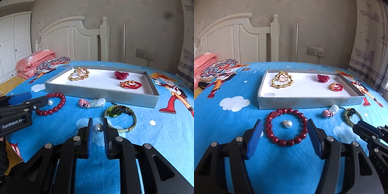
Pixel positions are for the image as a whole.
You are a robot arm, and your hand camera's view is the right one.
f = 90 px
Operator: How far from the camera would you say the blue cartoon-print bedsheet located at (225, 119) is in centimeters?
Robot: 14.9 cm
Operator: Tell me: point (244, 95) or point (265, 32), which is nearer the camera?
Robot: point (244, 95)
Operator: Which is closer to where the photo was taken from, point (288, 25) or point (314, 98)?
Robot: point (314, 98)
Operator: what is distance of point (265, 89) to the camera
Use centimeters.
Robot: 24.1 cm
